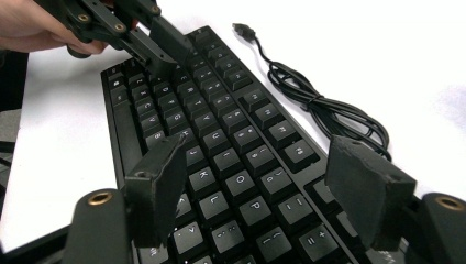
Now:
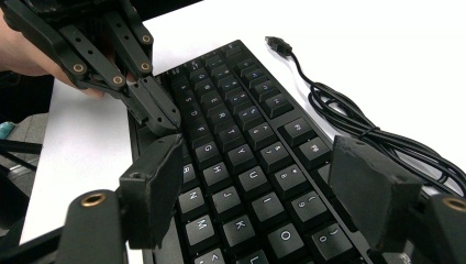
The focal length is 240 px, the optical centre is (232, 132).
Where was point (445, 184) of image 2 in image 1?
[371, 137]
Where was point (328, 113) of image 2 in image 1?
[283, 86]
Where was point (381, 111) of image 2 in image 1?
[328, 84]
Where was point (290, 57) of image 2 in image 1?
[254, 41]
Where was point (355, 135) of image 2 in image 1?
[304, 103]
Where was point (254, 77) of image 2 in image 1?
[220, 57]
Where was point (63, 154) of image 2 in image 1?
[41, 133]
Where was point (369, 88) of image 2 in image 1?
[320, 66]
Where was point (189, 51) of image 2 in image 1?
hidden
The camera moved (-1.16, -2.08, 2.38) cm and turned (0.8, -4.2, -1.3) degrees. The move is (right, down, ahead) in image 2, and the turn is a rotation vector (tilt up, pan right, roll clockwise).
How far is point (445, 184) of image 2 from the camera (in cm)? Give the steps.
Match in image 1: (371, 137)
Lens distortion: small
Without the rotation = (371, 137) rotated by (-0.8, 4.2, 1.3) degrees = (395, 144)
Parallax in x = 395 - 445 = -50 px
Pixels from centre = 395 - 232 = 163 px
Depth = (focal length · move right - pixels from centre · move ahead) / parallax = (240 · (-1.16) - 163 · 2.38) / (-50) = (-278.4 - 387.94) / (-50) = -666.34 / (-50) = 13.3 cm
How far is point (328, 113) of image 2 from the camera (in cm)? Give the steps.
Match in image 1: (283, 86)
Lens distortion: small
Without the rotation = (283, 86) rotated by (-0.8, 4.2, 1.3) degrees = (303, 90)
Parallax in x = 303 - 328 = -25 px
Pixels from centre = 303 - 232 = 71 px
Depth = (focal length · move right - pixels from centre · move ahead) / parallax = (240 · (-1.16) - 71 · 2.38) / (-25) = (-278.4 - 168.98) / (-25) = -447.38 / (-25) = 17.9 cm
